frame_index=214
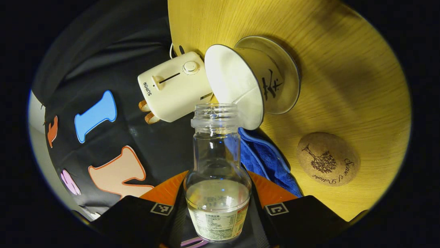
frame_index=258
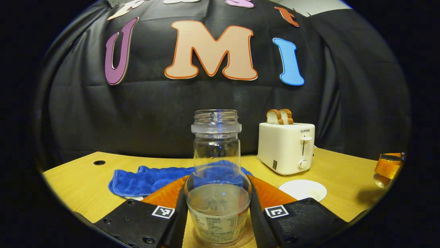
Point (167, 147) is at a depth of 19.3 inches.
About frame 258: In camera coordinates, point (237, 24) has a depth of 18.1 inches.
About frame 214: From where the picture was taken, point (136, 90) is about 18.7 inches away.
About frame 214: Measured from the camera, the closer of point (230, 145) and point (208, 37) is point (230, 145).
